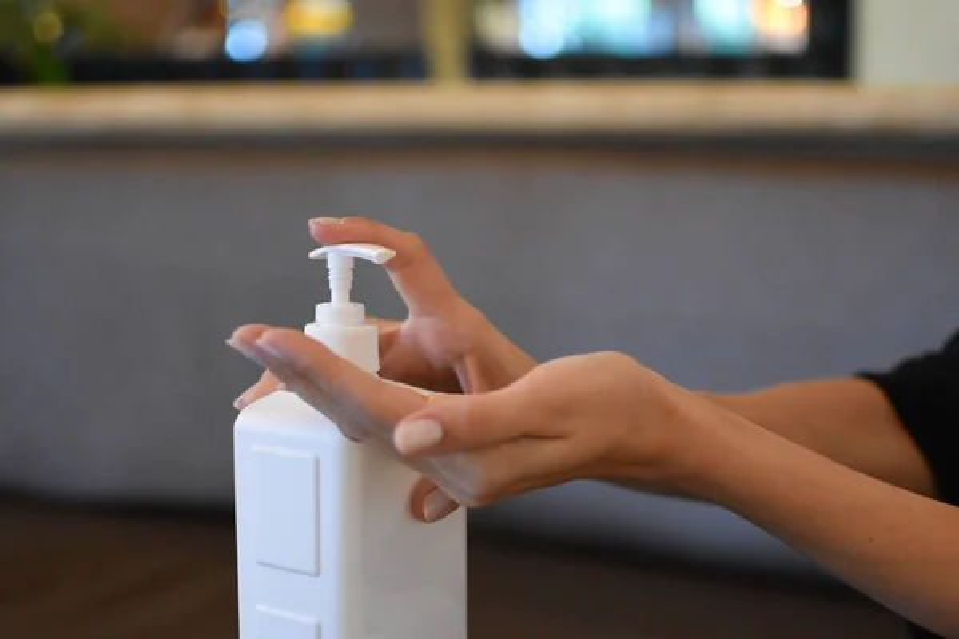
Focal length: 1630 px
Operator: How far does the camera sit from the pump nozzle seen at (347, 312)?
Robot: The depth is 68.8 cm.
